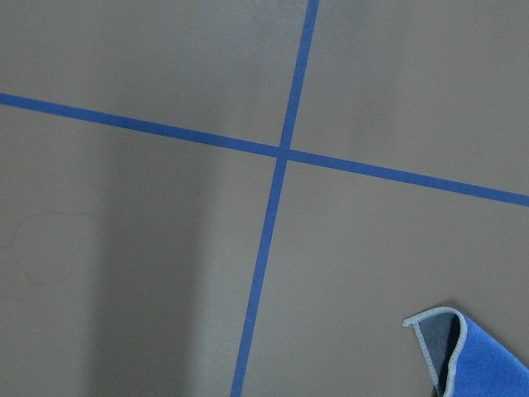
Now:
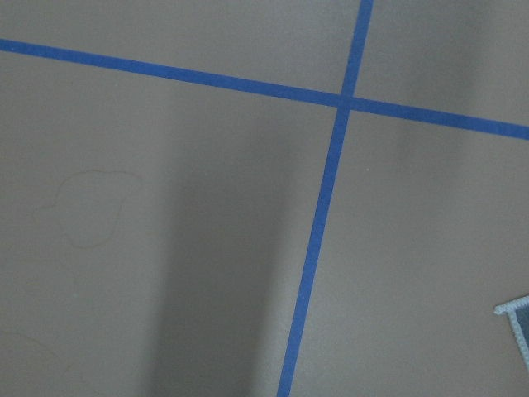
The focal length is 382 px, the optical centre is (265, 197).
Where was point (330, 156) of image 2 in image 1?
[271, 199]
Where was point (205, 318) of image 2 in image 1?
[162, 344]
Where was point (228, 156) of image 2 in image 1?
[181, 199]
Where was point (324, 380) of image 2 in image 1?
[268, 390]
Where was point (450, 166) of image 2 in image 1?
[369, 207]
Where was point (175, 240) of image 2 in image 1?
[132, 275]
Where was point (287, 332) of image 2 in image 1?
[236, 351]
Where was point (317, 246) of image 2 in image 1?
[261, 277]
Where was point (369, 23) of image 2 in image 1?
[303, 86]
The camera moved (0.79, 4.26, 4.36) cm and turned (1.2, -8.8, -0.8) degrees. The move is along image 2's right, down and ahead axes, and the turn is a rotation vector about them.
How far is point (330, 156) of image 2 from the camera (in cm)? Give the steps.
Match in image 1: (271, 199)
Lens distortion: small
Without the rotation = (271, 199) rotated by (-1.2, 8.8, 0.8) degrees = (330, 208)
Shift in y = 208 - 156 = 52 px
Pixels from centre = 208 - 197 = 11 px
Depth = (focal length × move down - pixels from centre × move ahead) / shift = (382 × 4.26 - 11 × 4.36) / 52 = (1627.32 - 47.96) / 52 = 1579.36 / 52 = 30.4 cm
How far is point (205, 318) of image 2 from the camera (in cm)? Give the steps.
Match in image 1: (162, 344)
Lens distortion: small
Without the rotation = (162, 344) rotated by (-1.2, 8.8, 0.8) degrees = (220, 348)
Shift in y = 348 - 318 = 30 px
Pixels from centre = 348 - 197 = 151 px
Depth = (focal length × move down - pixels from centre × move ahead) / shift = (382 × 4.26 - 151 × 4.36) / 30 = (1627.32 - 658.36) / 30 = 968.96 / 30 = 32.3 cm
